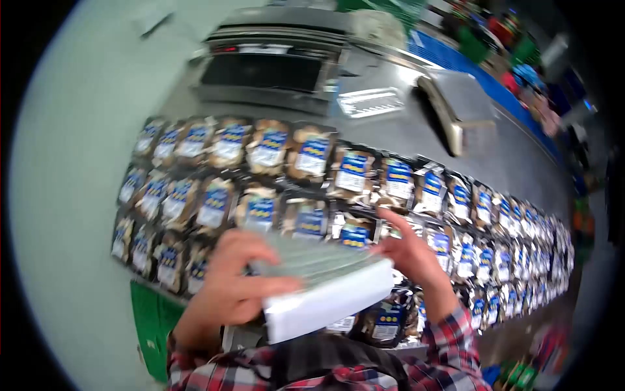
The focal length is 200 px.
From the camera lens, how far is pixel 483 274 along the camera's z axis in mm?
442

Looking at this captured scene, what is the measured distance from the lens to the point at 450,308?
0.792ft

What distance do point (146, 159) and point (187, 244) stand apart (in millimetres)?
329

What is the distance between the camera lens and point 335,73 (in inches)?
21.07

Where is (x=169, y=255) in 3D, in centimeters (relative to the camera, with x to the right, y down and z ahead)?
(-39.1, 15.7, 41.1)

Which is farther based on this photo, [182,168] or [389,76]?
[389,76]

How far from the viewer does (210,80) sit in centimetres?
55.6

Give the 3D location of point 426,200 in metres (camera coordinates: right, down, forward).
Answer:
(0.298, 0.013, 0.485)

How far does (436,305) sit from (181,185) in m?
0.647

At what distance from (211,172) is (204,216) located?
117 millimetres

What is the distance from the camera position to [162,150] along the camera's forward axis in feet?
1.540

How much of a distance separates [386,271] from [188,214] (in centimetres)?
47.0

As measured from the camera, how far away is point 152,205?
44.2 cm

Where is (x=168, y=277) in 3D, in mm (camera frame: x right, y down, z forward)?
(-393, 217, 391)

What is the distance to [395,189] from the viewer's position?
485 millimetres

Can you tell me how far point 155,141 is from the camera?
18.80 inches

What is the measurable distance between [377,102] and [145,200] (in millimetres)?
799

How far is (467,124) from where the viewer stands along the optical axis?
52.5 cm

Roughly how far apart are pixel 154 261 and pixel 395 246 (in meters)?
0.590
